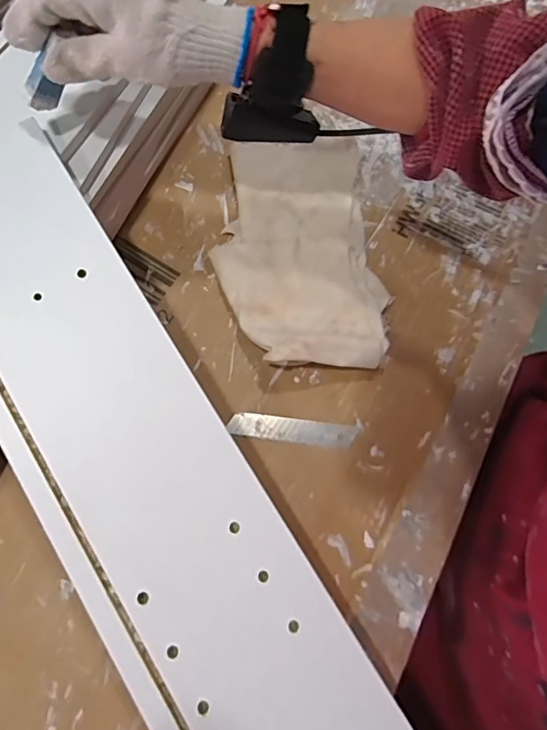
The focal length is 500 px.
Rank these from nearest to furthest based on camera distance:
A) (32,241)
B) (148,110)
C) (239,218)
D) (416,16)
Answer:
(416,16) < (32,241) < (148,110) < (239,218)

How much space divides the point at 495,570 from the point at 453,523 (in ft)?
0.127

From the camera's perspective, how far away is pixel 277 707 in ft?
1.080

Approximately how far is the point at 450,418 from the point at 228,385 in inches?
6.96

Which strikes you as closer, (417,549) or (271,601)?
(271,601)

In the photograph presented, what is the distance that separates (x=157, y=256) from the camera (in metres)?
0.431

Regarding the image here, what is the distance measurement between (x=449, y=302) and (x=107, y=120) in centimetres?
32.4

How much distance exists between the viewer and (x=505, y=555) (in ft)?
1.261

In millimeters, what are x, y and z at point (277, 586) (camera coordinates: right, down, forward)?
(-2, 124, 335)

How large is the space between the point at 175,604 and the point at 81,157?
0.310 m

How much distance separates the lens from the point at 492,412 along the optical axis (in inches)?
17.22

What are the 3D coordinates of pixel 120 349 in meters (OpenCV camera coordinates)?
(-0.103, -0.015, 0.328)

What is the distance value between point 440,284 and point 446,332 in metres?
0.043

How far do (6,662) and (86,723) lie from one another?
0.065 meters

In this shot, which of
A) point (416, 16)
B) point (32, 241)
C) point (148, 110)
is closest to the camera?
point (416, 16)

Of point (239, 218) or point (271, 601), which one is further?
point (239, 218)

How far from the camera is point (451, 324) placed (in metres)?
0.444

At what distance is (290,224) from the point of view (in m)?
0.438

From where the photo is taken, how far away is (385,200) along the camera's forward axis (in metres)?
0.465

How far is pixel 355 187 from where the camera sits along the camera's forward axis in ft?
1.532

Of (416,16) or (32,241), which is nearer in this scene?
(416,16)

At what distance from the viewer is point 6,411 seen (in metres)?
0.303

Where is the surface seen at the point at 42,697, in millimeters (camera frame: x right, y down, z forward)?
(-154, 207, 361)
